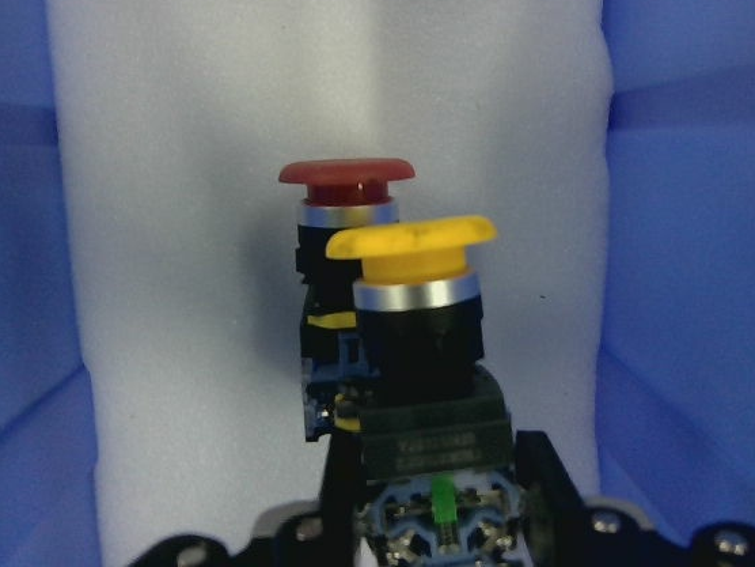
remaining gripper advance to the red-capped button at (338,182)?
Around 1.9 cm
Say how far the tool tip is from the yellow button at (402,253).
Around 6.0 cm
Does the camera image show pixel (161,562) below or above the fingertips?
Below
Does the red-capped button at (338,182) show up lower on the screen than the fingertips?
No
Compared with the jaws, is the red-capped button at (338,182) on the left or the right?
Left
